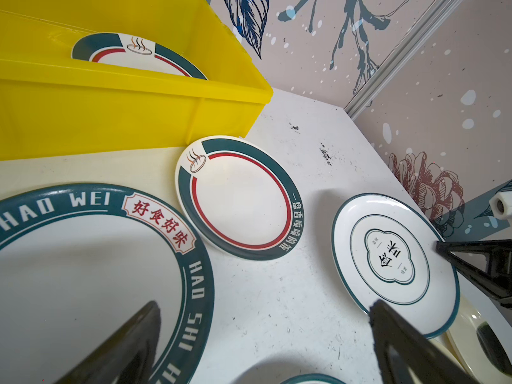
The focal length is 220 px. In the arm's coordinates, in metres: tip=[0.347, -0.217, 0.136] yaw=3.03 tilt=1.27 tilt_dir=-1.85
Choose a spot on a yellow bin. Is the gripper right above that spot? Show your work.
Yellow bin: at (42, 103)
Where the gripper would land: (193, 353)
Error right in the picture ≈ -0.157 m
Error up in the picture ≈ 0.129 m
Picture right, in the arm's axes = (cos(yaw), sin(yaw)) = (cos(3.03), sin(3.03)) = (-0.994, 0.111)
Picture up, in the arm's axes = (-sin(yaw), cos(yaw)) = (-0.111, -0.994)
Move = error right × picture right + error up × picture up = -0.157 × (-0.994, 0.111) + 0.129 × (-0.111, -0.994) = (0.142, -0.146) m
Goal = tip + move = (0.347, -0.217) + (0.142, -0.146) = (0.489, -0.363) m
Length of the move = √(0.142² + (-0.146)²) = 0.204 m
Lined up (within 0.02 m)? 0.204 ≥ 0.02, so no
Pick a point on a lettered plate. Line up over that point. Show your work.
Lettered plate: at (121, 50)
Where the gripper would land: (193, 353)
Error right in the picture ≈ -0.180 m
Error up in the picture ≈ 0.324 m
Picture right, in the arm's axes = (cos(yaw), sin(yaw)) = (cos(3.03), sin(3.03)) = (-0.994, 0.111)
Picture up, in the arm's axes = (-sin(yaw), cos(yaw)) = (-0.111, -0.994)
Move = error right × picture right + error up × picture up = -0.180 × (-0.994, 0.111) + 0.324 × (-0.111, -0.994) = (0.143, -0.342) m
Goal = tip + move = (0.347, -0.217) + (0.143, -0.342) = (0.490, -0.559) m
Length of the move = √(0.143² + (-0.342)²) = 0.371 m
Lined up before moving (within 0.02 m)? 0.371 ≥ 0.02, so no
